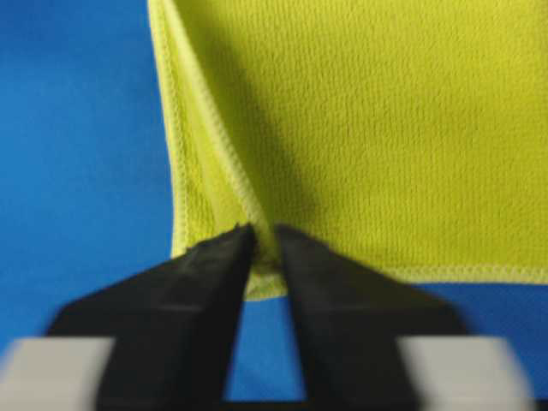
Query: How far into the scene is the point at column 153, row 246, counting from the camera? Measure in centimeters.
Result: 20.9 cm.
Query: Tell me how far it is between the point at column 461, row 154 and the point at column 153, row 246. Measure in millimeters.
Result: 114 mm.
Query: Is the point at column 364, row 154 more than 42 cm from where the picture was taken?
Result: No.
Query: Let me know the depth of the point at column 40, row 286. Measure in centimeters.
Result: 22.0 cm.
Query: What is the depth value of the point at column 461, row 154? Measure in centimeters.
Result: 18.3 cm.
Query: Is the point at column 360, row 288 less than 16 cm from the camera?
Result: Yes.
